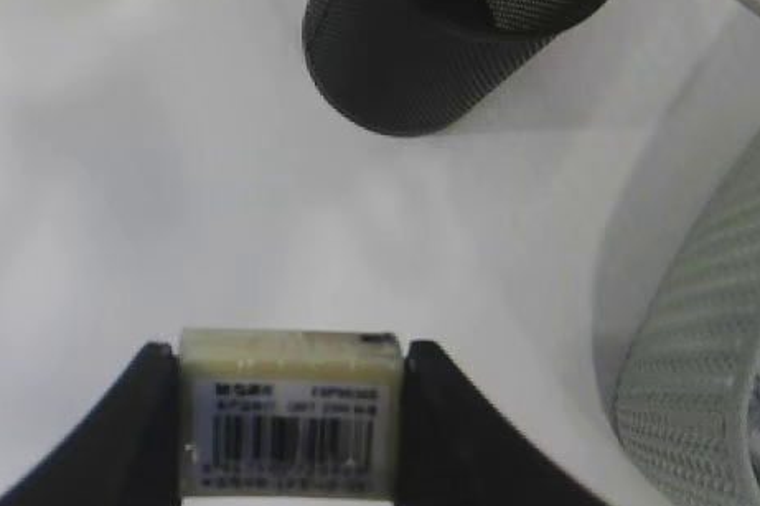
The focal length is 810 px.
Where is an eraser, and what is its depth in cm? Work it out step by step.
Pixel: (289, 416)
Edge pixels: (288, 497), (291, 332)
Span in the image = √((291 − 288)² + (497 − 332)²) = 165 px
Actual span ≈ 2.3 cm
Distance from the camera = focal length × actual span ÷ span in the image = 810 × 2.3 ÷ 165 = 11.3 cm
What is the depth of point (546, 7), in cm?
28.1
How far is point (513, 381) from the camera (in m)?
0.31
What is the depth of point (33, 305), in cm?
28.9
